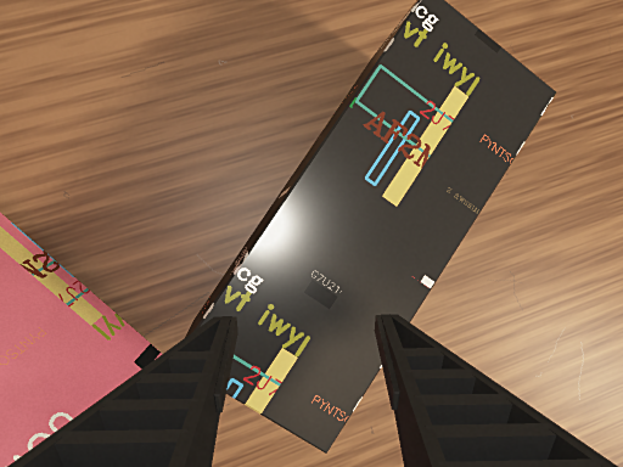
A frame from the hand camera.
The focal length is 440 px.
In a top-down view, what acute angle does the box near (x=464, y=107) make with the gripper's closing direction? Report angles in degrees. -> 55
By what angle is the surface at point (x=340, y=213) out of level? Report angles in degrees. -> 0
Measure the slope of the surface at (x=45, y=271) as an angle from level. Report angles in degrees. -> 58
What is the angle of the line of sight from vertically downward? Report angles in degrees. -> 9
